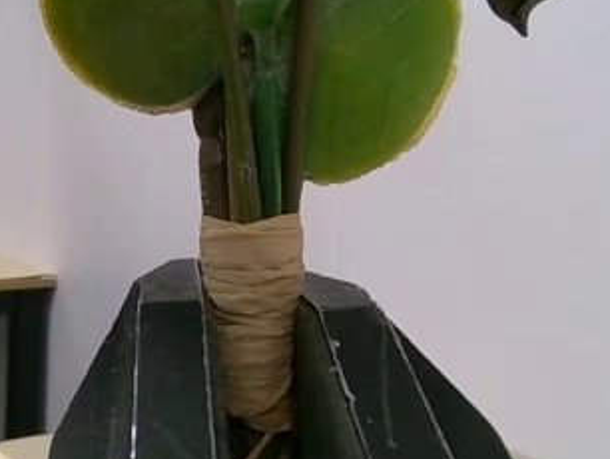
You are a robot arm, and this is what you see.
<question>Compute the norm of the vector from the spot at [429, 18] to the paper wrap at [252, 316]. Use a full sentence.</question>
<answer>In the real scene, the spot at [429, 18] and the paper wrap at [252, 316] are separated by 0.040m, point to point.</answer>
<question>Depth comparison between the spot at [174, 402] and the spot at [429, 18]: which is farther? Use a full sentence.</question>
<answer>Between the spot at [174, 402] and the spot at [429, 18], the one lying at greater depth is the spot at [429, 18].</answer>
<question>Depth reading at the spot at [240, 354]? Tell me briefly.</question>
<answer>Measured from the camera, the spot at [240, 354] is 0.082m away.</answer>
